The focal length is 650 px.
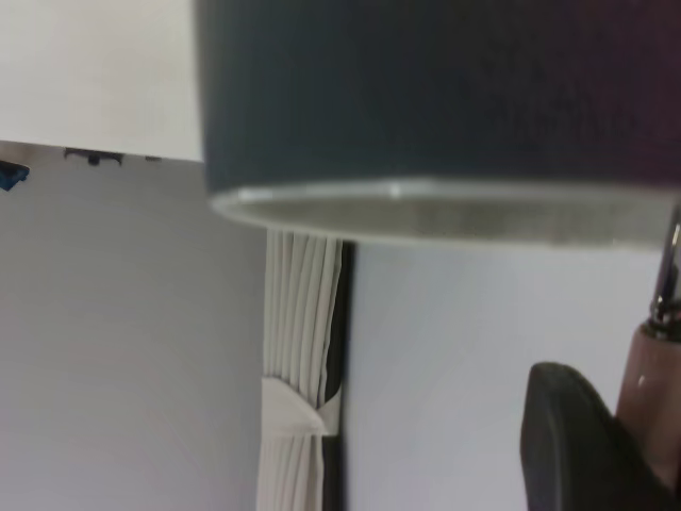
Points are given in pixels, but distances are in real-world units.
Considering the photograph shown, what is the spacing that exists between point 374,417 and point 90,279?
0.758 meters

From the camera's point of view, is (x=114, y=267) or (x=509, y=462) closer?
(x=509, y=462)

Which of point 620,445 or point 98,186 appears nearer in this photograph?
point 620,445

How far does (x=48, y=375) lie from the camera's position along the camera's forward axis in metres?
1.453

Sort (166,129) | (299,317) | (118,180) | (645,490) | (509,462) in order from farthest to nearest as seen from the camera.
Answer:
(118,180) > (299,317) > (509,462) > (166,129) > (645,490)

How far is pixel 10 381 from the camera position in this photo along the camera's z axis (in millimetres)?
1439

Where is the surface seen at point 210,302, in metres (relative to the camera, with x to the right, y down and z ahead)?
(-0.320, 0.092, 1.520)

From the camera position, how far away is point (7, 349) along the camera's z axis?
56.84 inches

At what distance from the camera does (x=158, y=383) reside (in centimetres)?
149.0

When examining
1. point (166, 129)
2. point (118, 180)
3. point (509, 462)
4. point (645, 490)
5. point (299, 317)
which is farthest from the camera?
point (118, 180)

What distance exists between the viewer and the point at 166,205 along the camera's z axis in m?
1.520

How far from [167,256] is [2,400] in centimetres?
46.8

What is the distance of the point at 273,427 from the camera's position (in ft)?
4.529

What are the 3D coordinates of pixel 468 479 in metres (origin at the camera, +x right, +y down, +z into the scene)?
(0.138, 0.247, 0.749)

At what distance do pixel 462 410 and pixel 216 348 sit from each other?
86.8 cm

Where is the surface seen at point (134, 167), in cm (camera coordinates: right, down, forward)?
(-49.2, -22.2, 151.6)

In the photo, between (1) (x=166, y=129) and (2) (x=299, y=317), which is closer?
(1) (x=166, y=129)

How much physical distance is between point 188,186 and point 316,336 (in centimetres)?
49.7

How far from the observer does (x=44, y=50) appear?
0.370 metres

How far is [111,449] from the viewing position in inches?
57.71

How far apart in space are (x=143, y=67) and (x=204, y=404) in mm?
1218

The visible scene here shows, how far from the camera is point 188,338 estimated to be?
1.507 meters

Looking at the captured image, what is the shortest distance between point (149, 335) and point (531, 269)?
3.556 feet
